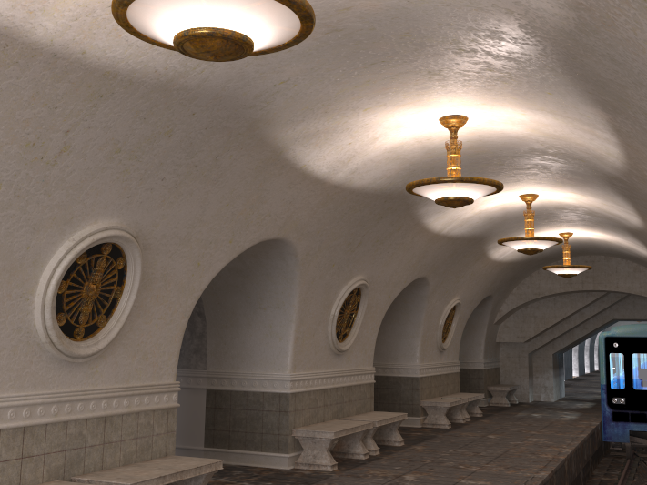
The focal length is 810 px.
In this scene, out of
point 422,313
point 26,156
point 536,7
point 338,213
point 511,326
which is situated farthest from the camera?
point 511,326

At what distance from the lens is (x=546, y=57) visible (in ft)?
19.1

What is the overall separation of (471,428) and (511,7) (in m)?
12.4

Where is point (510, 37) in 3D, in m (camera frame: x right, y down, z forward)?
(1.33, -1.46, 5.69)

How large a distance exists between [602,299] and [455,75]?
17.5m

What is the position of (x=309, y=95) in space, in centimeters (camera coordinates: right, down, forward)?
(-12, -132, 721)

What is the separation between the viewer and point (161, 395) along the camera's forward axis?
26.8ft

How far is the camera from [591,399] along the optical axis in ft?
83.2

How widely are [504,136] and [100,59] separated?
16.8 feet

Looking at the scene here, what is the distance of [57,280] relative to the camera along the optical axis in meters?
6.44

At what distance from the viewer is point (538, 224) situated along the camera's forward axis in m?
15.9

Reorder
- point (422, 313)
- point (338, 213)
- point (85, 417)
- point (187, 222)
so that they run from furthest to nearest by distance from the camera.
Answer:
point (422, 313) → point (338, 213) → point (187, 222) → point (85, 417)

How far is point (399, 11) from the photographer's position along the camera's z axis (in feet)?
18.6

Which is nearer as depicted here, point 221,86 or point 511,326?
point 221,86

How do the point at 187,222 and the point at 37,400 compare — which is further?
the point at 187,222

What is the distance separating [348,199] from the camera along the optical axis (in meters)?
10.1

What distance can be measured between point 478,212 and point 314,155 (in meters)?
5.76

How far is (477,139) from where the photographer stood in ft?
30.7

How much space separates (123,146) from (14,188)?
37.4 inches

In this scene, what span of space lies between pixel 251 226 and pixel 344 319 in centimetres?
399

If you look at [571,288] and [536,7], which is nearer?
[536,7]

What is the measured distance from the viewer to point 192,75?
6.13m

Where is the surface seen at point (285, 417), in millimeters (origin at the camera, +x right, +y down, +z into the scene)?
(-507, 2312, 10839)
